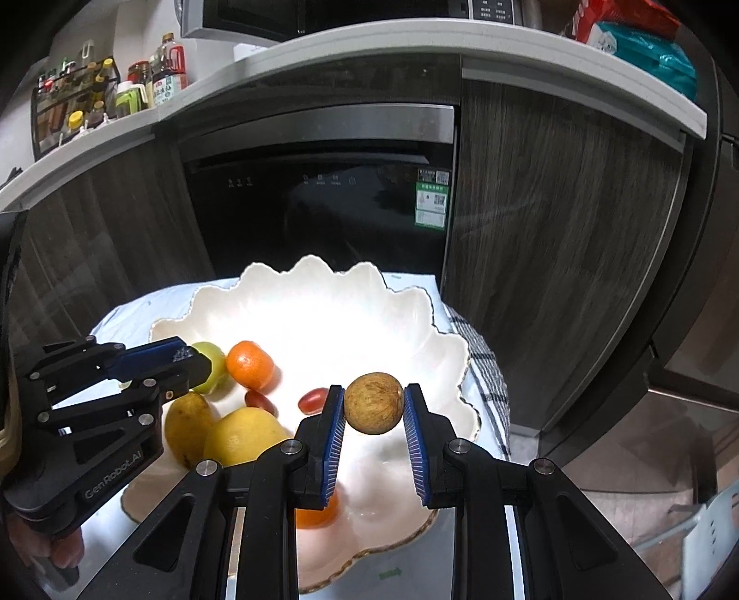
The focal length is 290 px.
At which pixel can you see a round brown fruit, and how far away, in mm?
(373,403), 105 mm

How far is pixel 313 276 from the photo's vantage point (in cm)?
28.1

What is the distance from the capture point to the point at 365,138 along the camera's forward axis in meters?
0.33

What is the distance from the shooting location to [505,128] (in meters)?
0.25

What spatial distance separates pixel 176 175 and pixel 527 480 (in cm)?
77.7

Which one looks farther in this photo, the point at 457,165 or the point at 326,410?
the point at 457,165

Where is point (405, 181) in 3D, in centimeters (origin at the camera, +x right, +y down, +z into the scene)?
(4.3, -18.6, 35.3)

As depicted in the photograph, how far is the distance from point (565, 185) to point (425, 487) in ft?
1.19

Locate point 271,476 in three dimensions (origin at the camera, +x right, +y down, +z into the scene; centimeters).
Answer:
(-2.7, 4.1, 6.3)

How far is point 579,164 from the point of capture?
0.24 metres

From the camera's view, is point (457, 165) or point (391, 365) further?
point (457, 165)

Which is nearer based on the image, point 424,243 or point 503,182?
point 503,182

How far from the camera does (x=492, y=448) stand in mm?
188

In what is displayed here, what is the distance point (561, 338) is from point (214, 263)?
79.6 centimetres

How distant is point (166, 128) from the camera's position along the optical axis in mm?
406

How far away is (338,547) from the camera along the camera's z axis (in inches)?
4.73

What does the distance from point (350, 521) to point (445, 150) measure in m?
0.39

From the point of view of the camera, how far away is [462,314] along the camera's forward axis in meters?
0.46
